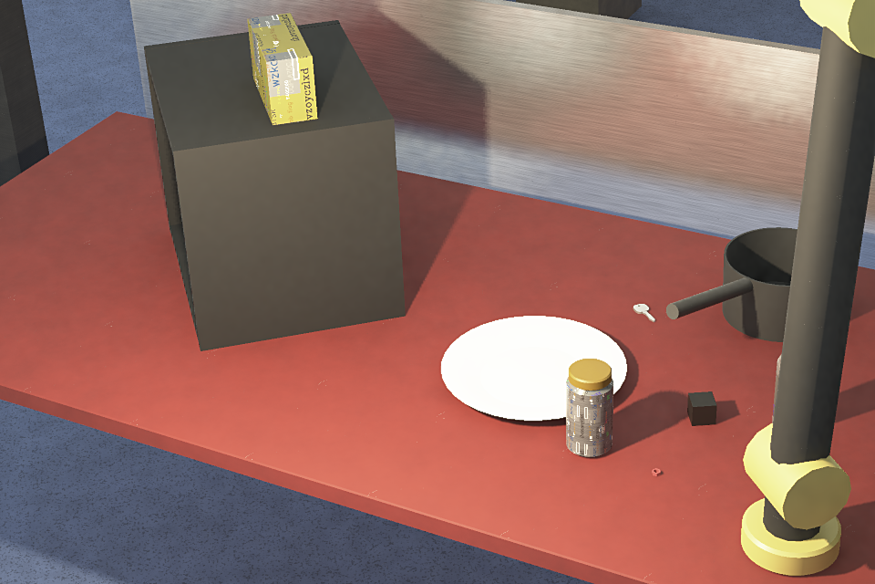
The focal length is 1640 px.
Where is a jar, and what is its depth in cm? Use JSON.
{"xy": [589, 407], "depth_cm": 209.2}
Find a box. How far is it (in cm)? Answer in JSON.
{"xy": [283, 68], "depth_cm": 224.4}
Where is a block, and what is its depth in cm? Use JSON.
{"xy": [702, 409], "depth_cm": 217.7}
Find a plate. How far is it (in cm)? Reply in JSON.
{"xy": [524, 365], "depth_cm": 232.3}
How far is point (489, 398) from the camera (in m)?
2.253
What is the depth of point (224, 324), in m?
2.381
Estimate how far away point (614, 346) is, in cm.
232.5
